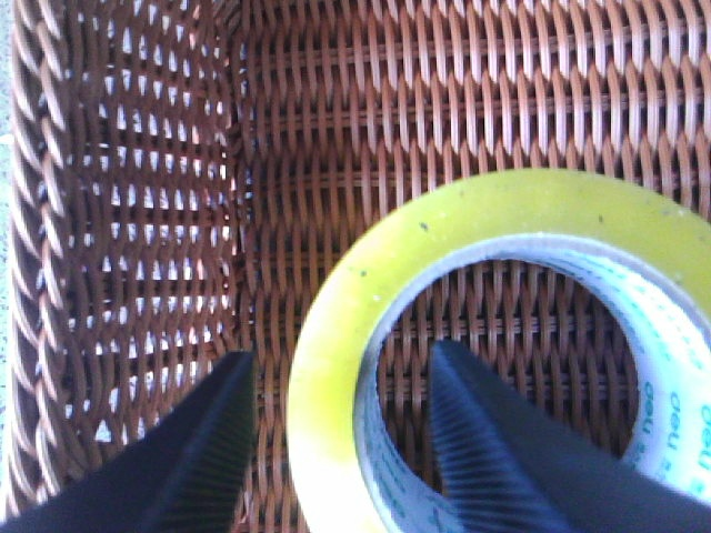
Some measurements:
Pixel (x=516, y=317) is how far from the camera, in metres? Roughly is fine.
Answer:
about 0.18m
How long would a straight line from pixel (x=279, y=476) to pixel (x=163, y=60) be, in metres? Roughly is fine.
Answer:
about 0.15m
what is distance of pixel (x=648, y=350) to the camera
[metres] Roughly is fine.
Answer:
about 0.16m
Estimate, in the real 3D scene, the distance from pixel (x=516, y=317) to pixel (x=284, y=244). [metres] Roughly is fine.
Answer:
about 0.08m
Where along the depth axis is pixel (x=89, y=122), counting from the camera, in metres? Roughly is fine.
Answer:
about 0.15m
